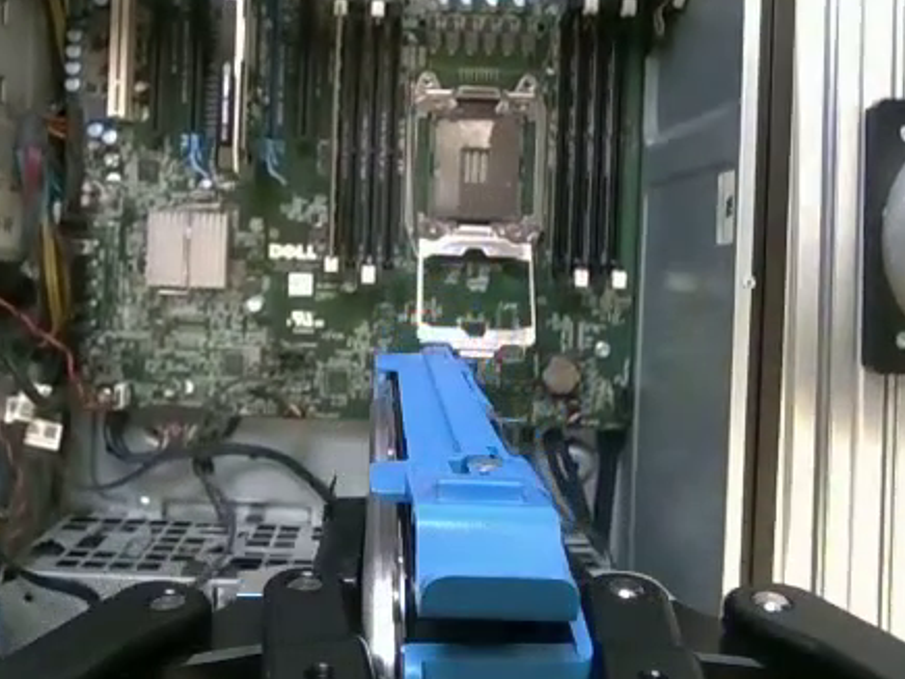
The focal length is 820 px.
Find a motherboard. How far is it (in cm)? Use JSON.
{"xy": [362, 115], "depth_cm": 45.4}
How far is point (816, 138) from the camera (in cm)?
48.1
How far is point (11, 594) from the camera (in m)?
0.380
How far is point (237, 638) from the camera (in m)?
0.100
